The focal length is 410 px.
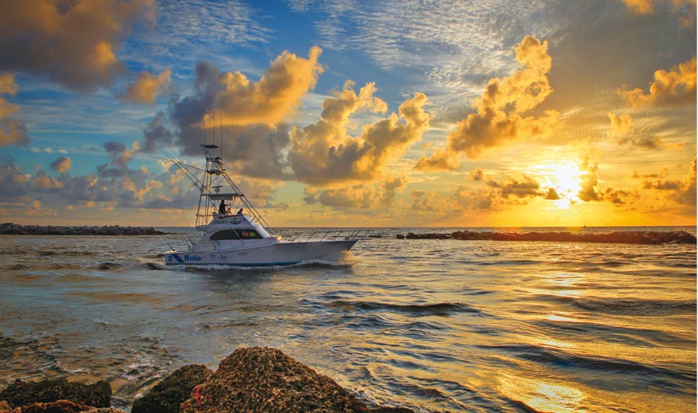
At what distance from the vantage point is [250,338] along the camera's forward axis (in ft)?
29.5

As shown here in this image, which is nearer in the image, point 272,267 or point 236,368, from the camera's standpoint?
point 236,368

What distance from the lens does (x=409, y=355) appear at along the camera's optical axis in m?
7.65

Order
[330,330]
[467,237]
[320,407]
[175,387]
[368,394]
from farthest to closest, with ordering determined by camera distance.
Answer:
1. [467,237]
2. [330,330]
3. [368,394]
4. [175,387]
5. [320,407]

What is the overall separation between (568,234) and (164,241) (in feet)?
208

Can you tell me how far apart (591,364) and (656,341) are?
2.72 metres

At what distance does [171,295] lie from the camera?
603 inches

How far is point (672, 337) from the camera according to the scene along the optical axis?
29.5 feet

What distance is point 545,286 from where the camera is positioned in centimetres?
1730

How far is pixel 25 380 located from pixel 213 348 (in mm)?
2963

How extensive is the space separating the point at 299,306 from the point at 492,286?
8.76 meters

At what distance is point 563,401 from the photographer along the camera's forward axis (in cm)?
570

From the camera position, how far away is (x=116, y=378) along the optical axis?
21.6 feet

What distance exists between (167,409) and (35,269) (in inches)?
962

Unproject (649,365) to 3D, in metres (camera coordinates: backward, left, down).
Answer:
(-7.14, -5.29, 2.79)

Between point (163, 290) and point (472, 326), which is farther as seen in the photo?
point (163, 290)

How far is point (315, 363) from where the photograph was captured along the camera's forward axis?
7.22 metres

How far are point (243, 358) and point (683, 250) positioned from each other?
4326 centimetres

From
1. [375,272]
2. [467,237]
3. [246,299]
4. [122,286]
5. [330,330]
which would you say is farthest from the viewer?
[467,237]

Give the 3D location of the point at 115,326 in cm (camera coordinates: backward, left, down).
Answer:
(-1031, 593, 305)

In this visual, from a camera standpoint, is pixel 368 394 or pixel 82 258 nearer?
pixel 368 394

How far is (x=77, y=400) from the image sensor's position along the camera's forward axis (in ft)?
14.9

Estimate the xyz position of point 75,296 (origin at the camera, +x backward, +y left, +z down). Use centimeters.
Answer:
(-1485, 1001, 328)
